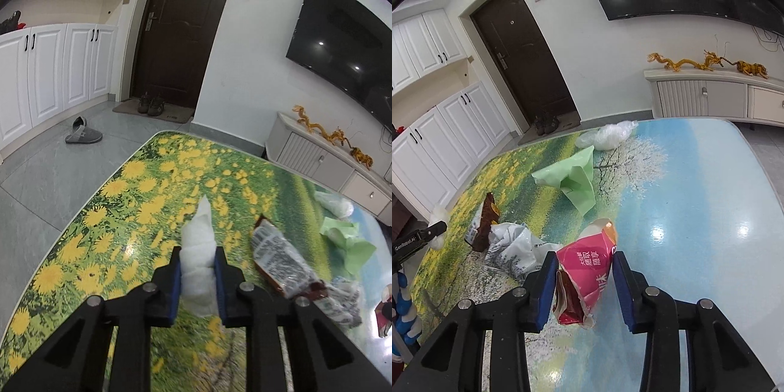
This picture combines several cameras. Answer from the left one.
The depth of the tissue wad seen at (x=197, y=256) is 10.7cm.
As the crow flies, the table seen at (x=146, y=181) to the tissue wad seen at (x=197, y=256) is 14.9cm.
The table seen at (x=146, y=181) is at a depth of 23.0cm.
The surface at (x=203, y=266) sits 10.4cm from the camera.
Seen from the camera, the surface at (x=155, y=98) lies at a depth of 156.8cm.
